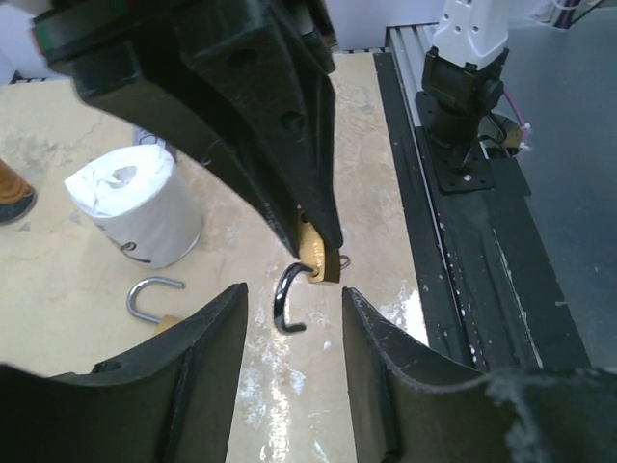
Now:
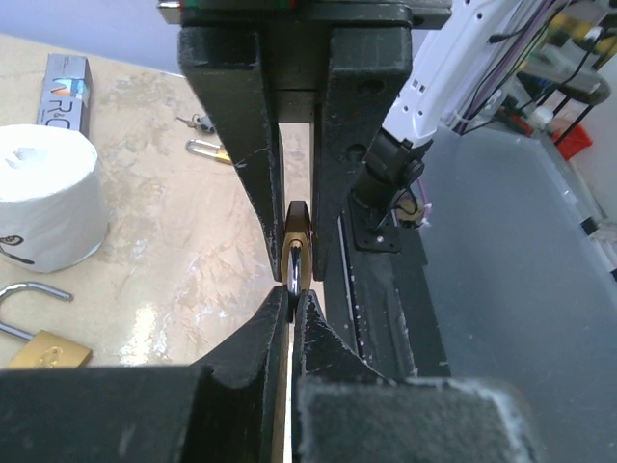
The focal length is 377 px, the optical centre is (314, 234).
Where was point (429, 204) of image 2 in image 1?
[527, 125]
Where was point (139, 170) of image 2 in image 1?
hidden
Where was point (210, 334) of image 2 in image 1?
[301, 301]
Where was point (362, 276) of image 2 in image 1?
[451, 221]
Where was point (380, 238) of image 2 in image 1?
[467, 177]
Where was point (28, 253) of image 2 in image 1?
[144, 254]
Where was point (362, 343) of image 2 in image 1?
[458, 293]
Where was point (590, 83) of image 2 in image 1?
out of view
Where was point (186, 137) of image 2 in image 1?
hidden
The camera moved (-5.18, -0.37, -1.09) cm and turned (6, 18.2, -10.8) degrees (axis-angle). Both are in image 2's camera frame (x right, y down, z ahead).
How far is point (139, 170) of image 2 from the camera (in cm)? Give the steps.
Same point in image 1: hidden, so can't triangulate
Estimated depth: about 50.6 cm
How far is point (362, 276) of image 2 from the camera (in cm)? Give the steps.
Same point in image 1: (451, 221)
Lens distortion: small
Without the rotation = (451, 221) rotated by (-6, -18.2, 10.8) degrees = (323, 274)
Shift in x = 323 - 362 = -39 px
Pixels from centre = 323 - 314 = 9 px
Depth = (focal length * move right - pixels from centre * move ahead) / shift = (377 * (-5.18) - 9 * (-1.09)) / (-39) = (-1952.86 - (-9.81)) / (-39) = -1943.05 / (-39) = 49.8 cm
